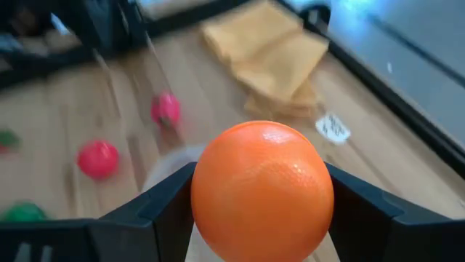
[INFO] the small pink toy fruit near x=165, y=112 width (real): 44 mm
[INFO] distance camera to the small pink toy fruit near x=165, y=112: 368 mm
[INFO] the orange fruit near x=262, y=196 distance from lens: 71 mm
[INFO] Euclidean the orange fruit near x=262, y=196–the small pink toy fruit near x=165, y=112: 324 mm
